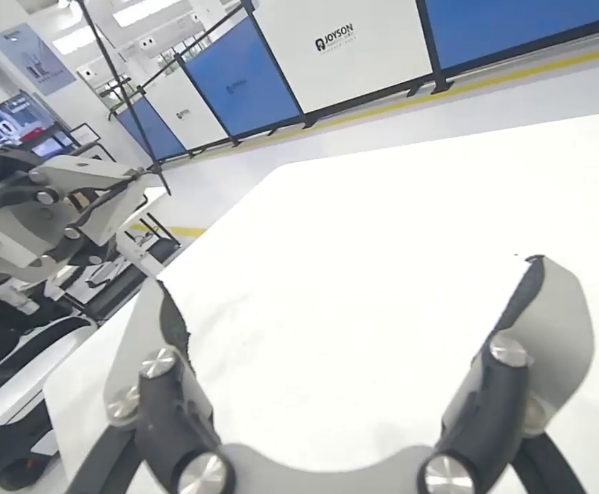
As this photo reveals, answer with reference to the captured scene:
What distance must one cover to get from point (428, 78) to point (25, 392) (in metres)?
2.85

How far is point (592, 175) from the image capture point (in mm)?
266

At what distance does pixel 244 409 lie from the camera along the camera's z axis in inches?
11.05

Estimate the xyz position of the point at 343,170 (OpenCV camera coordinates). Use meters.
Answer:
(0.083, -0.127, 0.543)

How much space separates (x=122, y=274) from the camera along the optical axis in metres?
2.54

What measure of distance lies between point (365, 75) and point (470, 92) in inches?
35.83

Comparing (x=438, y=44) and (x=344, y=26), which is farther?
(x=344, y=26)

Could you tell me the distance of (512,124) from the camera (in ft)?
4.82

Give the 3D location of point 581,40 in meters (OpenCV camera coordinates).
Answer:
(1.561, -1.130, 1.636)

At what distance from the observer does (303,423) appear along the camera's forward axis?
9.47 inches

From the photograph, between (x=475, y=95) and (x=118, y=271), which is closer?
(x=475, y=95)

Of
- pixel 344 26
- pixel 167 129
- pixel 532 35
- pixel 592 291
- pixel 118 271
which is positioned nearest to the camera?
pixel 592 291

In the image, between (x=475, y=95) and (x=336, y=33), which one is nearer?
(x=475, y=95)

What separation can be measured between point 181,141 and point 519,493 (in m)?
5.20

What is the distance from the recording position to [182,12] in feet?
17.96

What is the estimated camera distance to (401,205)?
15.19 inches

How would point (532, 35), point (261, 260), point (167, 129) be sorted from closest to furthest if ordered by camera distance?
point (261, 260)
point (532, 35)
point (167, 129)

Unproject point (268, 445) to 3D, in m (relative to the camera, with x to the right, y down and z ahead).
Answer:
(-0.021, 0.154, 0.243)

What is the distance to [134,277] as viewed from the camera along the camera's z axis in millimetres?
2456

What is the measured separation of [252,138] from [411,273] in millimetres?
3769

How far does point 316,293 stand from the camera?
1.140 feet

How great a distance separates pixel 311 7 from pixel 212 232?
2.50 metres

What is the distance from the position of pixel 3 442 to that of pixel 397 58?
2.98 meters
